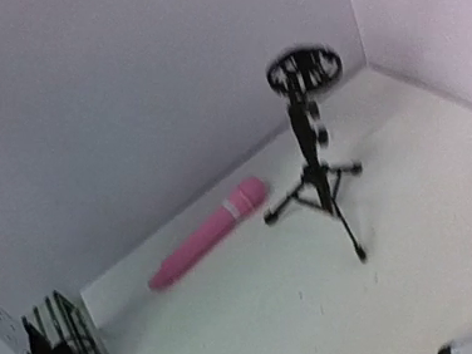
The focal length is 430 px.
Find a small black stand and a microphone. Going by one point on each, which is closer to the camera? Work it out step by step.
Small black stand: pixel (304, 72), depth ≈ 49.5 cm
Microphone: pixel (247, 196), depth ≈ 65.7 cm
Compare the depths: 49.5 < 65.7
Closer to the camera: small black stand
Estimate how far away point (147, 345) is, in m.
0.608
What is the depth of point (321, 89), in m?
0.488
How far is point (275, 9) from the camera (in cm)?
63.0
